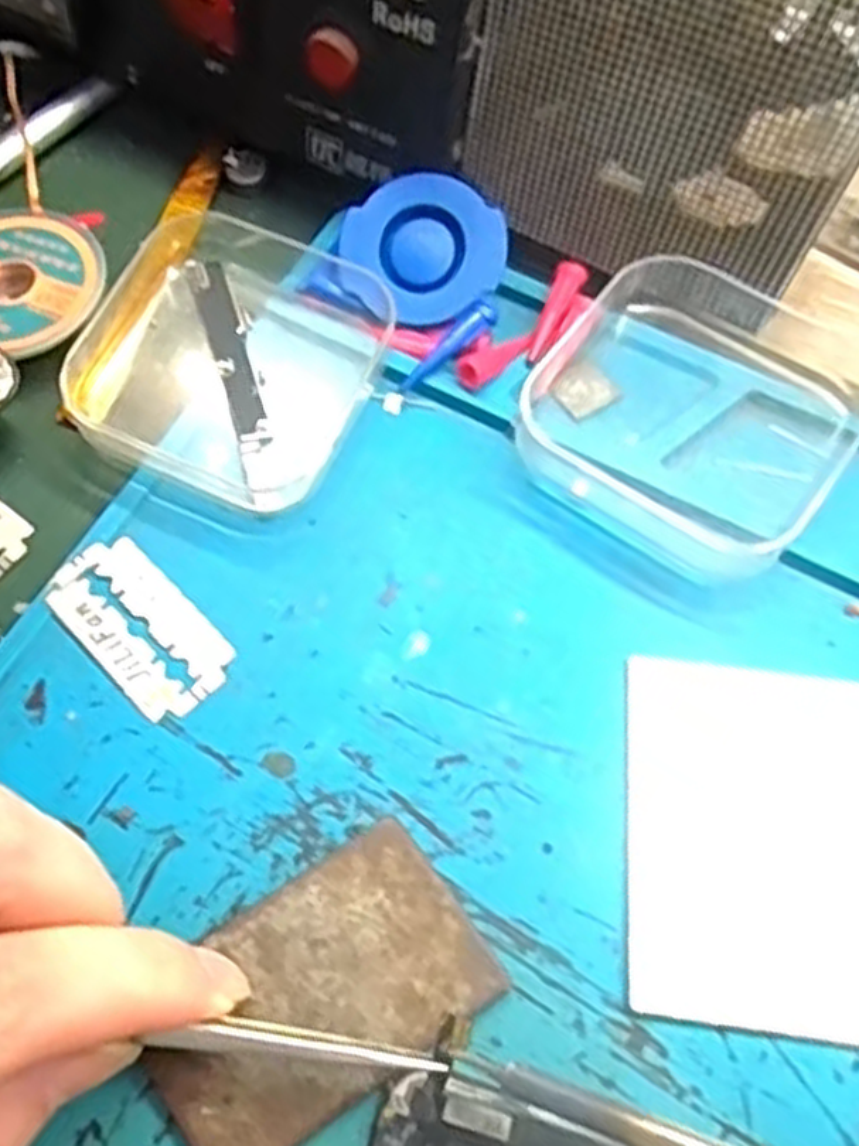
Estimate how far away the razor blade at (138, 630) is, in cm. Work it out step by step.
Edges: (75, 557), (207, 699)
Real size ≈ 4.1 cm
Size in the image = √((207 − 75)² + (699 − 557)²) = 194 px
Focal length ≈ 1070 px
Distance = focal length × real size ÷ size in the image = 1070 × 4.1 ÷ 194 = 22.6 cm
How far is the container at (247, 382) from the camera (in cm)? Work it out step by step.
Edges: (97, 308), (359, 411)
Real size ≈ 6.6 cm
Size in the image = √((359 − 97)² + (411 − 308)²) = 282 px
Distance = focal length × real size ÷ size in the image = 1070 × 6.6 ÷ 282 = 25.0 cm
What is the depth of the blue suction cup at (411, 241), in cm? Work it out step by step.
Edges: (377, 188), (478, 301)
Real size ≈ 3.6 cm
Size in the image = √((478 − 377)² + (301 − 188)²) = 152 px
Distance = focal length × real size ÷ size in the image = 1070 × 3.6 ÷ 152 = 25.3 cm
